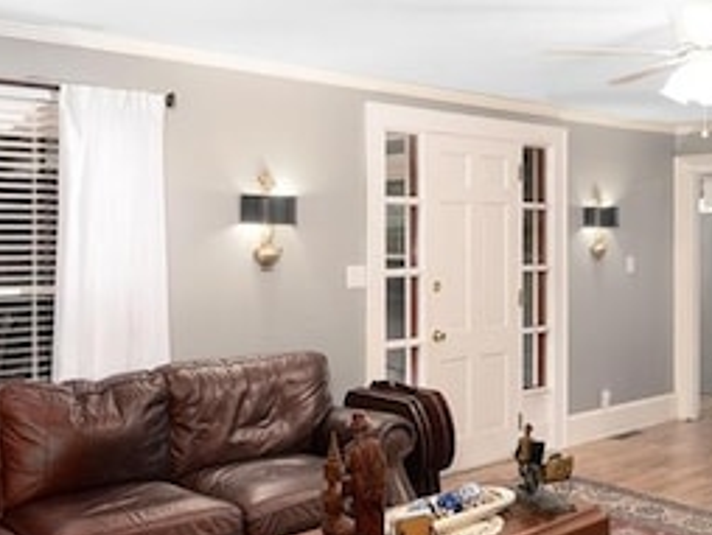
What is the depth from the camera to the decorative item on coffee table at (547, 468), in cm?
270.3
